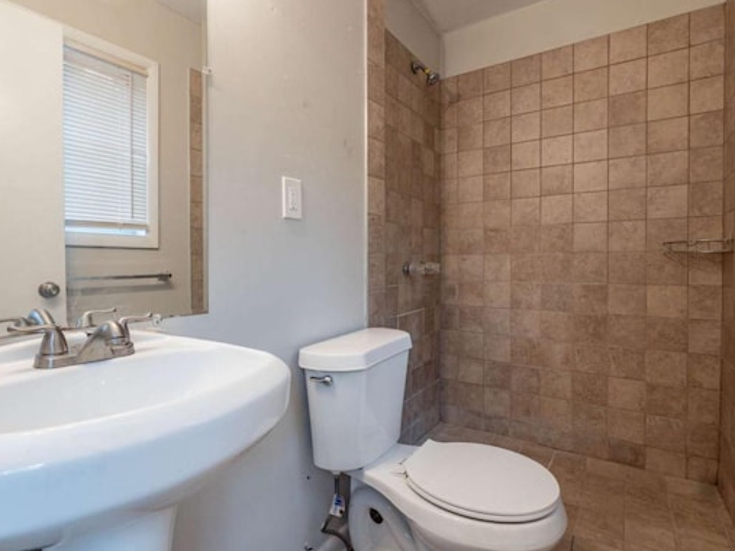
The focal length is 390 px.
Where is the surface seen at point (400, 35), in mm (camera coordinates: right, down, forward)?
(162, -1189, 1940)

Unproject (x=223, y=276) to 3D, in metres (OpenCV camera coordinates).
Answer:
(-0.37, 0.00, 0.99)

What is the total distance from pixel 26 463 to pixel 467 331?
7.12 ft

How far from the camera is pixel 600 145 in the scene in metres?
1.94

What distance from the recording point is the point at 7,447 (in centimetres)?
33

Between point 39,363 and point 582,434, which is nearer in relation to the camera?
point 39,363

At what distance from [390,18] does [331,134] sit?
0.93 m

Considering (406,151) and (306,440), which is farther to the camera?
(406,151)

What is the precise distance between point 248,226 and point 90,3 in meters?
0.56

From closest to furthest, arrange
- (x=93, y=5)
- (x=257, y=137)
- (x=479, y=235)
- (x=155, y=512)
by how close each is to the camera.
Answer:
(x=155, y=512)
(x=93, y=5)
(x=257, y=137)
(x=479, y=235)

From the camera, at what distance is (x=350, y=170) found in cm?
144

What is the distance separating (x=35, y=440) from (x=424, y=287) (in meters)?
1.93

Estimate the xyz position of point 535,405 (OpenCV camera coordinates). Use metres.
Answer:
(0.88, 0.68, 2.13)

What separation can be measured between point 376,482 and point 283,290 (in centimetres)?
61

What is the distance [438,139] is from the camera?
2.32 m

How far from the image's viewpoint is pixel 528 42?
2.10 meters

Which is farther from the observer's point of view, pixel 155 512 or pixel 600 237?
pixel 600 237

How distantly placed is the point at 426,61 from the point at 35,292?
7.05ft

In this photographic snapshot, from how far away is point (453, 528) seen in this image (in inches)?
38.3

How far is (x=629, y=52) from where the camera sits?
74.0 inches

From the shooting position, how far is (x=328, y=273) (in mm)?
1338

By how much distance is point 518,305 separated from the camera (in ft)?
7.12

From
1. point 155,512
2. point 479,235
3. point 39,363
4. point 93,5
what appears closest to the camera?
point 155,512
